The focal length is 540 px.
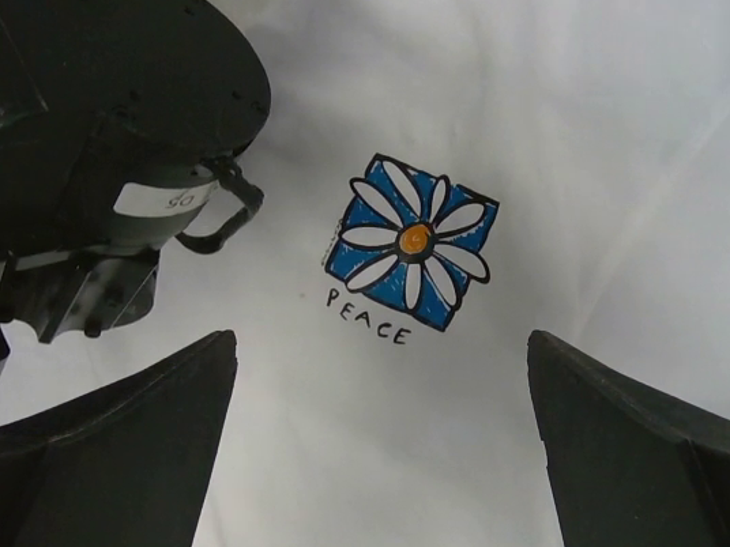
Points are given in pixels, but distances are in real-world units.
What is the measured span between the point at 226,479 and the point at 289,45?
243mm

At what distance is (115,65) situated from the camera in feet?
0.382

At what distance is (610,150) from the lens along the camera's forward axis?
23.0 centimetres

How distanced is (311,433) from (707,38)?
262 mm

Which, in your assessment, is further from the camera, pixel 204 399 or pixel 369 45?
pixel 369 45

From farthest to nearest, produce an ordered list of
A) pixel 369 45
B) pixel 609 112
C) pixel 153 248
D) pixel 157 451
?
1. pixel 369 45
2. pixel 609 112
3. pixel 153 248
4. pixel 157 451

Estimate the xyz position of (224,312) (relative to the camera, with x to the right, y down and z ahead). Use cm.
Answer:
(-7.9, 2.2, 30.4)

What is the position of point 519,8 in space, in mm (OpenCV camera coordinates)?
(71, -121, 241)

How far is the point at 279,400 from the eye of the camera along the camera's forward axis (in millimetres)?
294

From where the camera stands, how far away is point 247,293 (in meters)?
0.299

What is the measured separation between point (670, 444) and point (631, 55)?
20.7 centimetres

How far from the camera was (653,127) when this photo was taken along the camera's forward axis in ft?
0.735

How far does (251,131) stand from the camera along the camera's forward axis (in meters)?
0.132

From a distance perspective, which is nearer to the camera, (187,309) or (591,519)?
(591,519)

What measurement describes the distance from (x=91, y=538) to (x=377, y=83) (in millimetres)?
236

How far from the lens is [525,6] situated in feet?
0.789

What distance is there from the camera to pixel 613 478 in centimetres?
9.1

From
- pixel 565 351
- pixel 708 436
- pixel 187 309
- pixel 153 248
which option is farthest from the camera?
pixel 187 309

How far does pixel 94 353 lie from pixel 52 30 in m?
0.268

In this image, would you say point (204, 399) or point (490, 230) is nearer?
point (204, 399)

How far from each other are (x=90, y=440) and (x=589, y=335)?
207 millimetres

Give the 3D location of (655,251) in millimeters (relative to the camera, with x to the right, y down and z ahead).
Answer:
(125, -10, 225)

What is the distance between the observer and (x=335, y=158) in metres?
0.278
